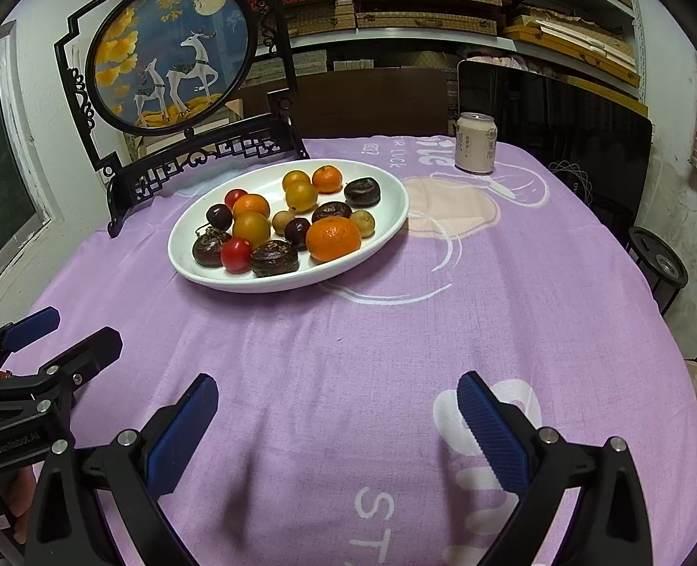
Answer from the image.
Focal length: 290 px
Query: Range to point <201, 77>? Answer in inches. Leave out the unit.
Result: 13.7
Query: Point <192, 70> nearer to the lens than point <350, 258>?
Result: No
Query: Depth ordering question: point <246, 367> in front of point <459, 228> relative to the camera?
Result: Yes
